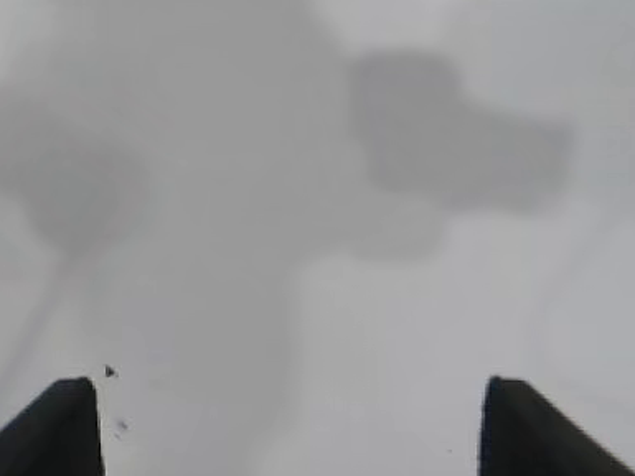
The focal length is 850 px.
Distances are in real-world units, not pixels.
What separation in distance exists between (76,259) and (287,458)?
0.09 m

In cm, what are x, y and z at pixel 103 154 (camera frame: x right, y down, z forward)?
(-5.9, -2.3, 23.3)

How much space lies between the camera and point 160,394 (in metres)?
0.27

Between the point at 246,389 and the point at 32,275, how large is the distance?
0.240 ft

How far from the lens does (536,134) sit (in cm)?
22.7

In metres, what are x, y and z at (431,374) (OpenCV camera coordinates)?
(0.034, 0.041, 0.259)

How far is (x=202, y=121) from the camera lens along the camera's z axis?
0.23 m

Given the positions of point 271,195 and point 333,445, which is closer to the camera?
point 271,195

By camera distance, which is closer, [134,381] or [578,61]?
[578,61]

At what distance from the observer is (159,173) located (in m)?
0.23

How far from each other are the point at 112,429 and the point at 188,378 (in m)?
0.03

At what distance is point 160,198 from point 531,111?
103 millimetres

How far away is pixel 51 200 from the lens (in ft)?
0.78

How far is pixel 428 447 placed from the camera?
26.9 centimetres

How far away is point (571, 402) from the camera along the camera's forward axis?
10.28 inches

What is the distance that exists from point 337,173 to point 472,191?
0.04 m

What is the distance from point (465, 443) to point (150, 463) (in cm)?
10.1

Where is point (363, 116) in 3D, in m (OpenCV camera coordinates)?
(0.012, -0.032, 0.227)

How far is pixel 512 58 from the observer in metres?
0.22

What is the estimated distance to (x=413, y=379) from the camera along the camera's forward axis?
0.26 meters

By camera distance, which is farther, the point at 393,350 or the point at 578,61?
the point at 393,350
